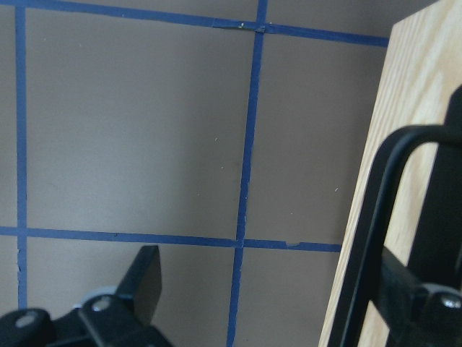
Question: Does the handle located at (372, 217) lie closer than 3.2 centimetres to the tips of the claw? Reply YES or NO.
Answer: NO.

